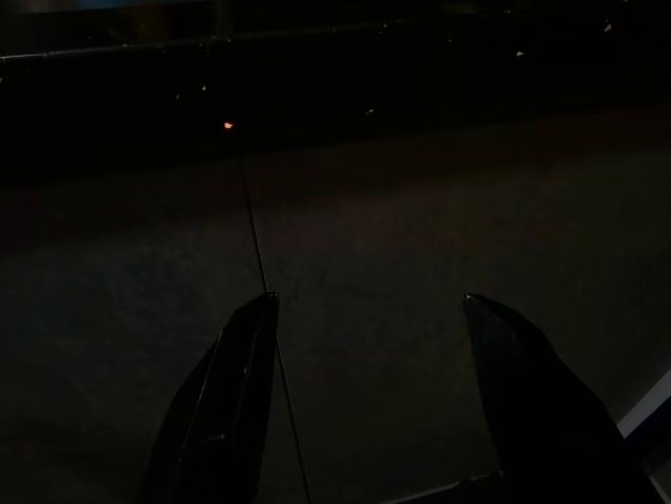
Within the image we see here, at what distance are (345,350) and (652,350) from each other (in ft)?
1.496

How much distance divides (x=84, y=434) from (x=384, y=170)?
38.4 cm

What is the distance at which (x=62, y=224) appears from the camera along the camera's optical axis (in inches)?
9.95

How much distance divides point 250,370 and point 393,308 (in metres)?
0.310

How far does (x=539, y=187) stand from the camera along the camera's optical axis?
0.323 metres

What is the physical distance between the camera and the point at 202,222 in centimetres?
27.5

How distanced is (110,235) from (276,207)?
10.7 cm

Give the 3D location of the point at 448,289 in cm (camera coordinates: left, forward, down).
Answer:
(-10.1, 38.1, 4.2)

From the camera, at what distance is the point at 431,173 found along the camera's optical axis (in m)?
0.292

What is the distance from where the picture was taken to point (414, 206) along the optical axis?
30.9cm

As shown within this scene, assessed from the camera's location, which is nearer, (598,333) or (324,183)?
(324,183)

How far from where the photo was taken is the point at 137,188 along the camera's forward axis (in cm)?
24.8

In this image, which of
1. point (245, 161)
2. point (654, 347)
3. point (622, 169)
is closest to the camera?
point (245, 161)

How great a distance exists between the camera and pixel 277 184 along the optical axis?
0.881ft

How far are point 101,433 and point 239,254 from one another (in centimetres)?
26.7

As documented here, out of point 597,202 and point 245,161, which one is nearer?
point 245,161

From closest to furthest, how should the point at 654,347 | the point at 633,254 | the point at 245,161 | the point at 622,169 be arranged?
the point at 245,161 → the point at 622,169 → the point at 633,254 → the point at 654,347

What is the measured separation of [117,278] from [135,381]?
0.417 ft

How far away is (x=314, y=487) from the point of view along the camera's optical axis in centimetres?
61.2

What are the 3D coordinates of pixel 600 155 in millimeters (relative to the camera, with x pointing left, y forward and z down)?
(-199, 316, -65)

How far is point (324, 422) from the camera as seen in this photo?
1.588 feet

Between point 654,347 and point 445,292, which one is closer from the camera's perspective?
point 445,292

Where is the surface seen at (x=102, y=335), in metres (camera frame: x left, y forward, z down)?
(0.182, 0.322, 0.072)
